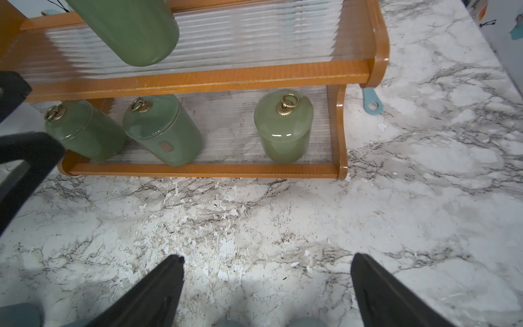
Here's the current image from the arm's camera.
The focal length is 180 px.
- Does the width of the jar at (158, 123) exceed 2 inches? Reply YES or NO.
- YES.
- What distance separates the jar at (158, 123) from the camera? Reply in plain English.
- The depth is 9.3 inches.
